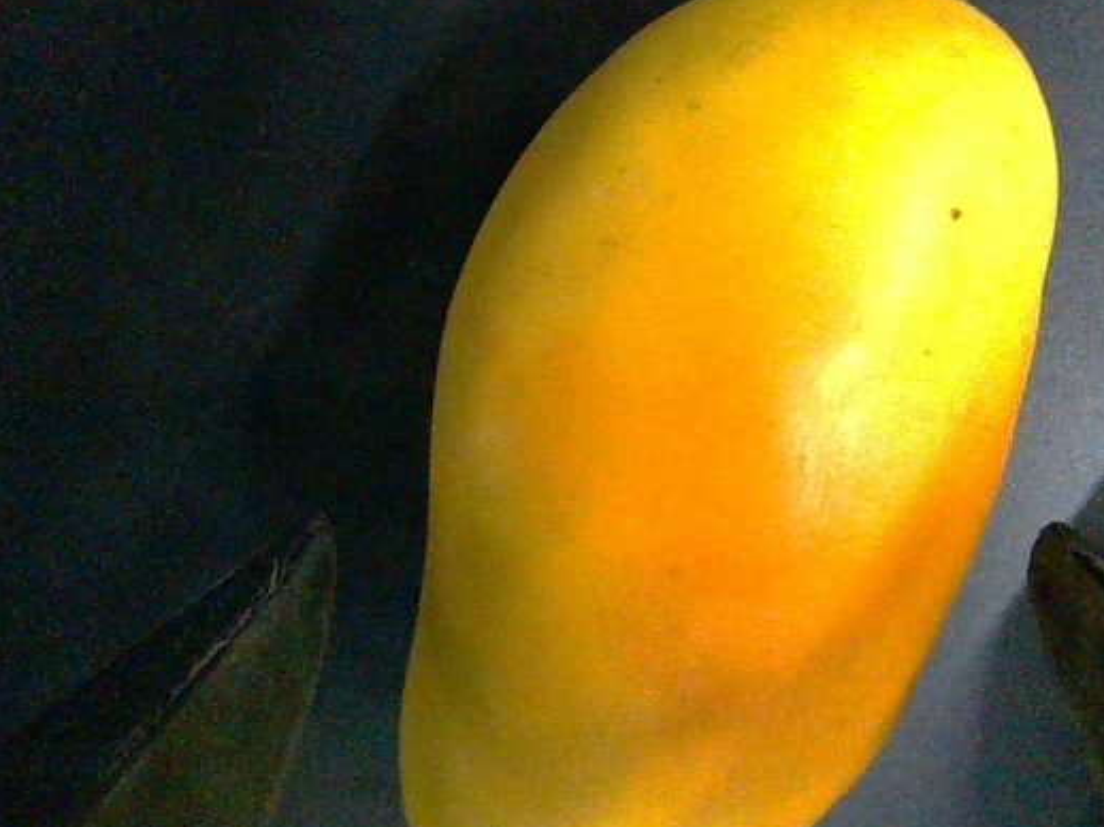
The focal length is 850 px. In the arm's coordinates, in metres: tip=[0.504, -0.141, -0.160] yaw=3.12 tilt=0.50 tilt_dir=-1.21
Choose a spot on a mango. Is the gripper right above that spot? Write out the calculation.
Mango: at (738, 414)
Spot straight below the gripper: (676, 547)
Error right in the picture ≈ 0.008 m
Error up in the picture ≈ 0.019 m
Picture right, in the arm's axes = (cos(yaw), sin(yaw)) = (cos(3.12), sin(3.12)) = (-1.000, 0.022)
Picture up, in the arm's axes = (-sin(yaw), cos(yaw)) = (-0.022, -1.000)
Move = error right × picture right + error up × picture up = 0.008 × (-1.000, 0.022) + 0.019 × (-0.022, -1.000) = (-0.008, -0.019) m
Goal = tip + move = (0.504, -0.141) + (-0.008, -0.019) = (0.496, -0.160) m
Distance to move = √((-0.008)² + (-0.019)²) = 0.021 m
Lined up (within 0.02 m)? 0.021 ≥ 0.02, so no
